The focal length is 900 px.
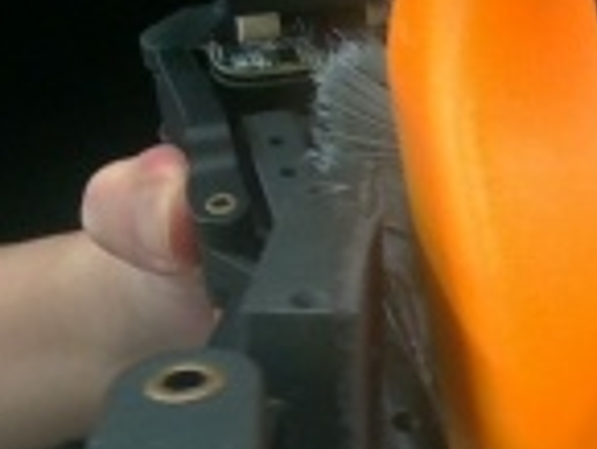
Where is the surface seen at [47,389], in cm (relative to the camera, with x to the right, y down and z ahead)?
(-8.9, 6.0, 34.5)

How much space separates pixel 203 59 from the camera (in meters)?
0.191

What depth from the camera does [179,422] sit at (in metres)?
0.069

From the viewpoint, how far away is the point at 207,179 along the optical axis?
165 mm

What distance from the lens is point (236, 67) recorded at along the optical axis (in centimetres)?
18.3

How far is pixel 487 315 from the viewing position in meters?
0.078

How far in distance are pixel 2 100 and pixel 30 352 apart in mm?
750

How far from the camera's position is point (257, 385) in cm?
7.1

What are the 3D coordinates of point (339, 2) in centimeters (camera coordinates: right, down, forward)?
(0.9, -4.6, 18.6)

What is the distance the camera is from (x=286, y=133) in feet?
0.596

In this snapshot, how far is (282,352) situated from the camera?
0.076 metres

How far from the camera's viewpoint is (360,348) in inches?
2.98

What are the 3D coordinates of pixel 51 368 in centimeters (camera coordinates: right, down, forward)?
(-8.7, 5.2, 34.1)

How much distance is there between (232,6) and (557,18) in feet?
0.370

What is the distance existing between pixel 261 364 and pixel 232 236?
0.084 m
